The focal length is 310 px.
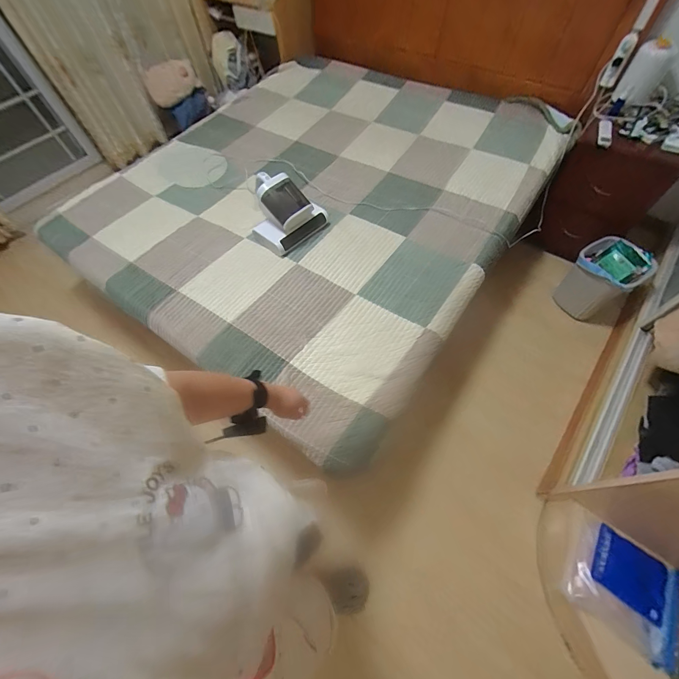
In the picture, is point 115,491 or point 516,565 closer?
point 115,491

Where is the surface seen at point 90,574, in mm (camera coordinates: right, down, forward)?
(-122, 115, 153)

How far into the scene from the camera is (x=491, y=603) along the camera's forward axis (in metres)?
1.054

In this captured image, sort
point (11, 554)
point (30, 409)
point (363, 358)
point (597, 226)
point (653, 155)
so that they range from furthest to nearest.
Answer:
point (597, 226) > point (653, 155) > point (363, 358) > point (30, 409) > point (11, 554)

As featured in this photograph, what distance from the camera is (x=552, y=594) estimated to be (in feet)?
3.205

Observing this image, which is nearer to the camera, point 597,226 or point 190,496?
point 190,496

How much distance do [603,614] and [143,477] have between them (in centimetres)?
131.0

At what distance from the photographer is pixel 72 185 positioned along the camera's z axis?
193.2cm

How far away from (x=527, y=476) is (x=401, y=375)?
0.681 m

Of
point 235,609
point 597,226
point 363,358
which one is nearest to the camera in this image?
point 235,609

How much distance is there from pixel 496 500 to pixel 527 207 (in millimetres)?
1164

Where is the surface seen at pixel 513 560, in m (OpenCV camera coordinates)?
(0.598, 0.761, 1.079)

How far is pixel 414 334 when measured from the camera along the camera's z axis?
101.8cm

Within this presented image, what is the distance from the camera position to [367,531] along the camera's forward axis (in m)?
1.297

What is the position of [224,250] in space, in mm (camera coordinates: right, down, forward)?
(-454, -352, 1237)

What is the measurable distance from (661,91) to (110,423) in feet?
6.736

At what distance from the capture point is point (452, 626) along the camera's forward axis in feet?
3.462

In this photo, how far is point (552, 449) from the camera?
1169 millimetres

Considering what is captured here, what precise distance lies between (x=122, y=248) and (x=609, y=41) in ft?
7.491

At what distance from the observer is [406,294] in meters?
1.098

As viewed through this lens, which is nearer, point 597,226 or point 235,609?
point 235,609

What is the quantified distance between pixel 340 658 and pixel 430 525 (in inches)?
20.95

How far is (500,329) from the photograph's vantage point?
1500 mm
